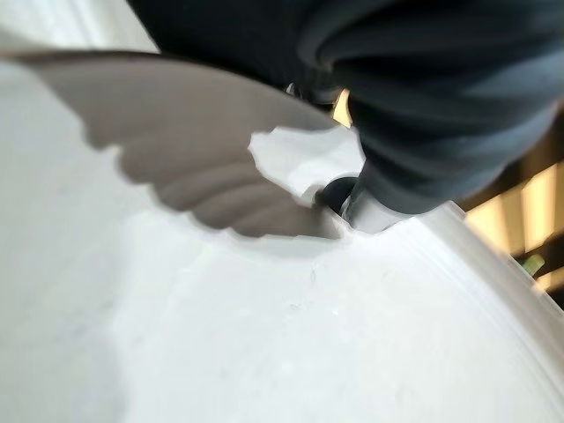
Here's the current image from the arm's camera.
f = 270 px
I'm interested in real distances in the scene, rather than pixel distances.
Measured point to point, the spot at (123, 178) and the spot at (188, 278) are 1.7 in apart.
The segment joining the spot at (185, 306) and the spot at (49, 231) has a length of 1.7 in.
The spot at (396, 218) lies at a distance from the spot at (154, 91) of about 3.7 in.
